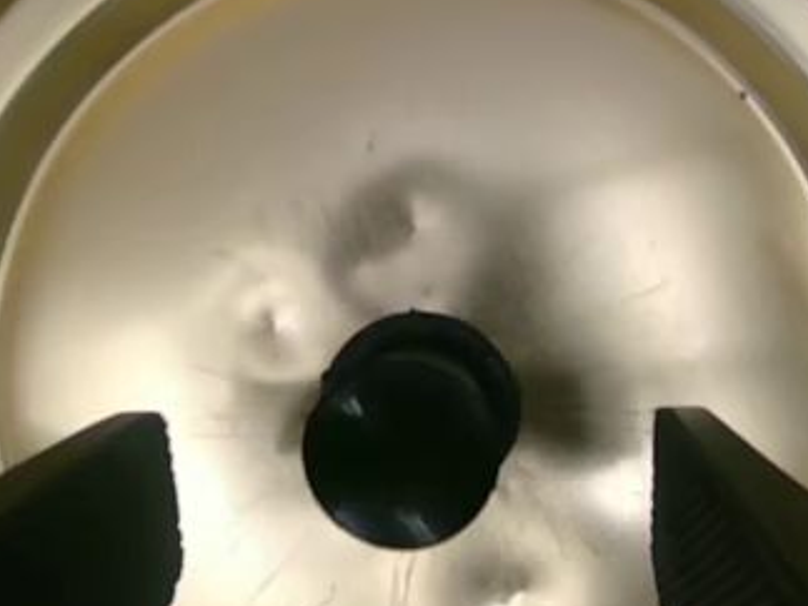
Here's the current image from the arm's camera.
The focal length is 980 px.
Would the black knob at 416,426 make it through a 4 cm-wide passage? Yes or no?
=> yes
